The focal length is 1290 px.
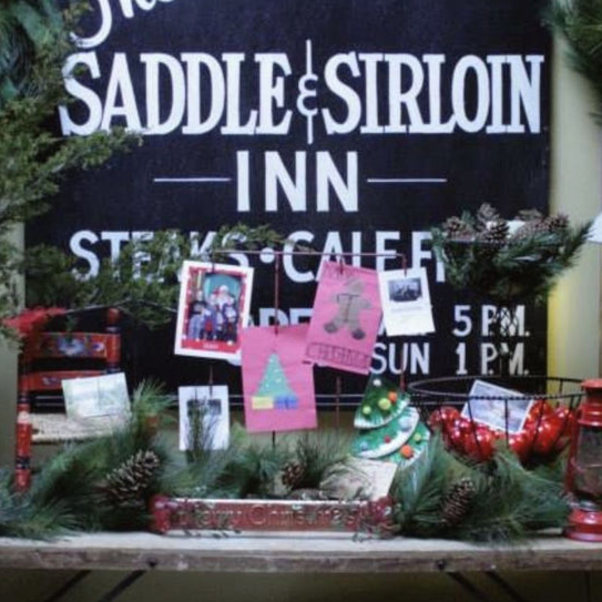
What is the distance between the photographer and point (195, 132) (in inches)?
103

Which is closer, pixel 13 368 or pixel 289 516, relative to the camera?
pixel 289 516

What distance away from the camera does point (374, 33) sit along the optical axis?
2630mm

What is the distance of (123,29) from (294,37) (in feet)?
1.14

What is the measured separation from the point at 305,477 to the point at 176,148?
0.75 metres

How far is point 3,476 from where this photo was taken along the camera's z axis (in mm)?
2250

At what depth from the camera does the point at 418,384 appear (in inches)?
101

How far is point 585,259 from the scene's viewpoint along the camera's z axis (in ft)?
8.76

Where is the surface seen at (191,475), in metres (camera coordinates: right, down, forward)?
(-0.19, 0.31, 2.27)

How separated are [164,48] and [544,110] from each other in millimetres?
785

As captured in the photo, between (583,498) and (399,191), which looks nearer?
(583,498)

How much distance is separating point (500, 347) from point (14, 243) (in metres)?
1.00

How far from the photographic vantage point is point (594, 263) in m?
2.67

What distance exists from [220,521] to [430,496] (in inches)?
14.1

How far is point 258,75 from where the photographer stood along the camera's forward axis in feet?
8.63

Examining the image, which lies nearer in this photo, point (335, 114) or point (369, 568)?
point (369, 568)

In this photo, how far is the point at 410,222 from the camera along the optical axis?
2637 mm

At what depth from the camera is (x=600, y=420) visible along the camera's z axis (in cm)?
214

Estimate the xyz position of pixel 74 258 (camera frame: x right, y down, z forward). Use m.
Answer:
(-0.44, -0.08, 2.49)

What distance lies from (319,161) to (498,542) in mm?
906

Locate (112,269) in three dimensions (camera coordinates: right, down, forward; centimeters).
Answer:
(-35, -6, 241)
